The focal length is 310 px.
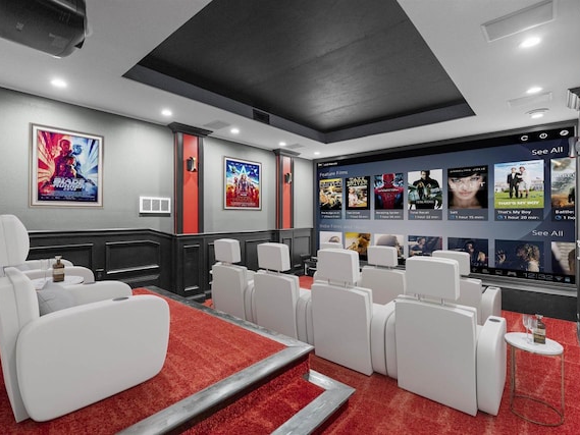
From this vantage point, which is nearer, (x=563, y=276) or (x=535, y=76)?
(x=535, y=76)

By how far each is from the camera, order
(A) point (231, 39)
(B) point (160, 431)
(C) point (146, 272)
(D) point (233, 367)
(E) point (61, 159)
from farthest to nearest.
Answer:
(C) point (146, 272), (E) point (61, 159), (A) point (231, 39), (D) point (233, 367), (B) point (160, 431)

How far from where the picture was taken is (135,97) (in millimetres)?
4021

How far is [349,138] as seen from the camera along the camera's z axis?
633cm

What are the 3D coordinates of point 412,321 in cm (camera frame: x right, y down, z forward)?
(98, 83, 249)

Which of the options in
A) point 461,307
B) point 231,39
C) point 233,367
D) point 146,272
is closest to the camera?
point 233,367

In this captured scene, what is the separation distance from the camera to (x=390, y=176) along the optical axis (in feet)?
23.2

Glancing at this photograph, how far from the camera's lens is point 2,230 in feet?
5.14

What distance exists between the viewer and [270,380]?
201 centimetres

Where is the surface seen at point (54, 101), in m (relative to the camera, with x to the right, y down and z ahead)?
(-3.16, -1.56, 4.06)

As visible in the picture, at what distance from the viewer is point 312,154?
7819 millimetres

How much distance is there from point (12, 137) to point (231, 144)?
139 inches

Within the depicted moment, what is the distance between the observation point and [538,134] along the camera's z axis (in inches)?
211

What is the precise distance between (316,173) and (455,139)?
3473 millimetres

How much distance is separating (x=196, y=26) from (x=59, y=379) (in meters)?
3.01

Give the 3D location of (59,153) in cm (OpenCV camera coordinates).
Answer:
(-312, -87, 411)

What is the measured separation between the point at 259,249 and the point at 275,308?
0.72 meters

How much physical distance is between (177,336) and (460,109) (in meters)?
5.12

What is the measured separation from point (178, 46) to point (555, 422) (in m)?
4.71

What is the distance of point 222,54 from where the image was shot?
3460mm

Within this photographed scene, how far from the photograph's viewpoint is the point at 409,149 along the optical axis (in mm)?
6735

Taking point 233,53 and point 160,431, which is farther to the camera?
point 233,53

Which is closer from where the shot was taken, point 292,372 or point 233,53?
point 292,372
